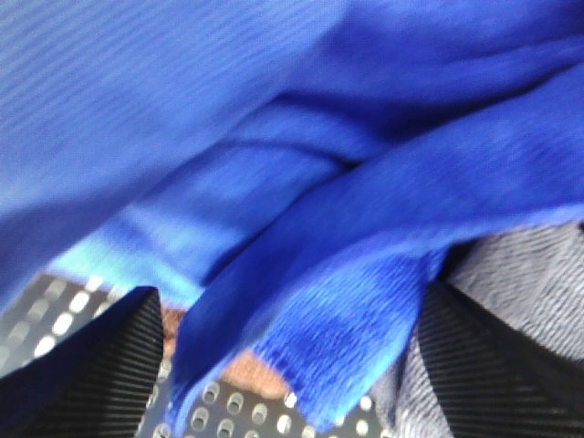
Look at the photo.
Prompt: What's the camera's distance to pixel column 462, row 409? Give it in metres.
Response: 0.097 m

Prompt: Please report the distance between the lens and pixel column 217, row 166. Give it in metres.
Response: 0.109 m

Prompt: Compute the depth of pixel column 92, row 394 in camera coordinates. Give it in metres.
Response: 0.080 m

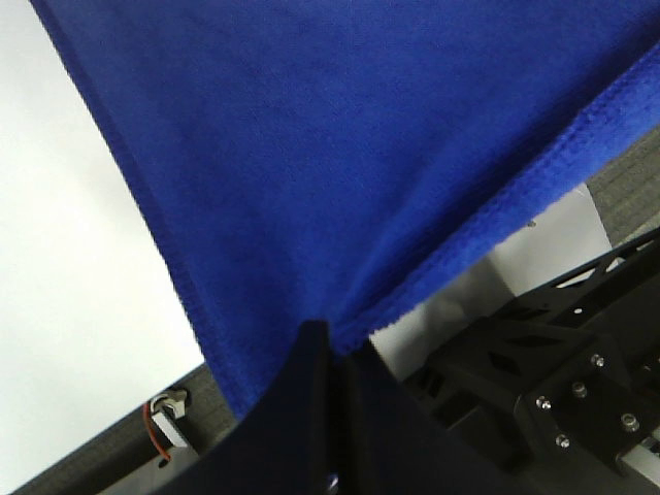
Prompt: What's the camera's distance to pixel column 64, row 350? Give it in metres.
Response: 0.293 m

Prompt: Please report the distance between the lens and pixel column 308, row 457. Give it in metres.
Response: 0.067 m

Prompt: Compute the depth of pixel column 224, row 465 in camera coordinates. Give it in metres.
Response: 0.065 m

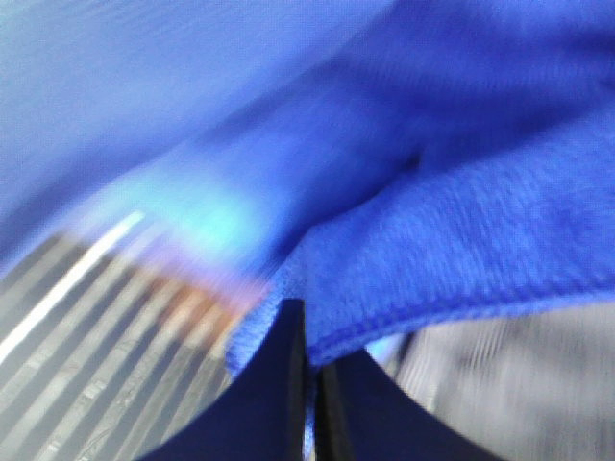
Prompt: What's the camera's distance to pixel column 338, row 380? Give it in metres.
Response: 0.080 m

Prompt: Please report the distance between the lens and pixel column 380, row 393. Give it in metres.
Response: 0.076 m

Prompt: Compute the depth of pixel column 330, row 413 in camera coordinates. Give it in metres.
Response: 0.072 m

